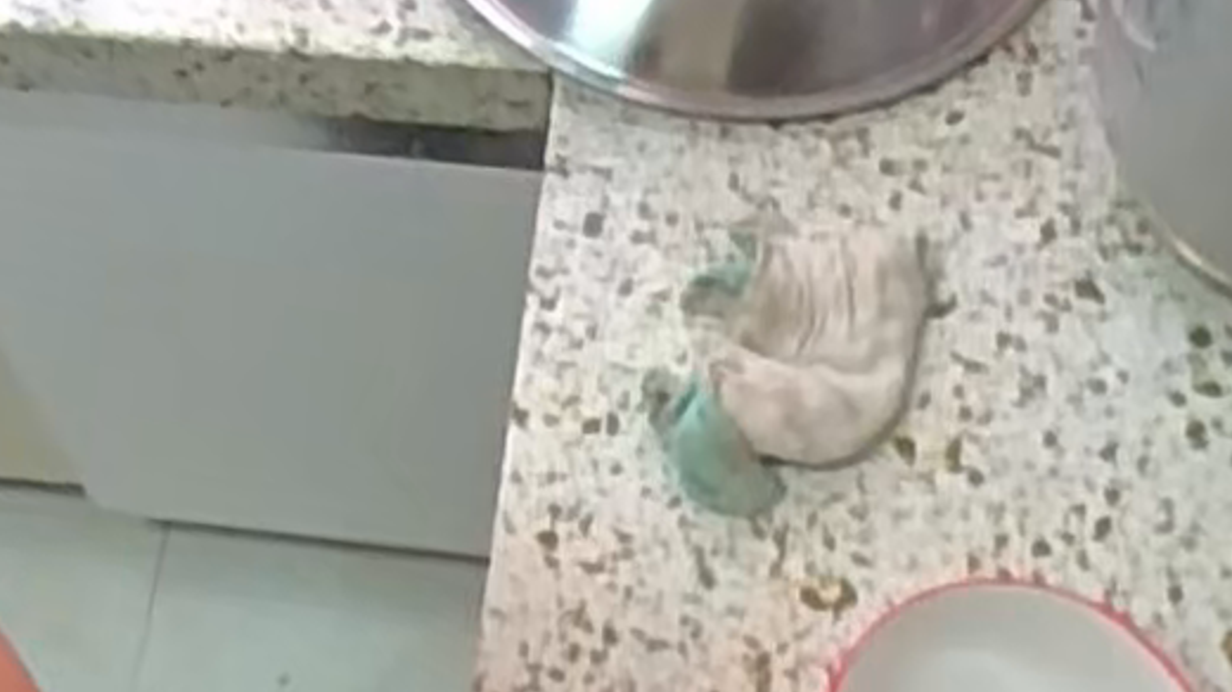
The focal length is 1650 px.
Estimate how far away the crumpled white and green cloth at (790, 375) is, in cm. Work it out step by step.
Opposite edges: (645, 388), (914, 386)
True size ≈ 11.0 cm
Apparent size = √((914 - 645)² + (388 - 386)²) = 269 px
Depth = focal length × true size / apparent size = 1650 × 11.0 / 269 = 67.5 cm
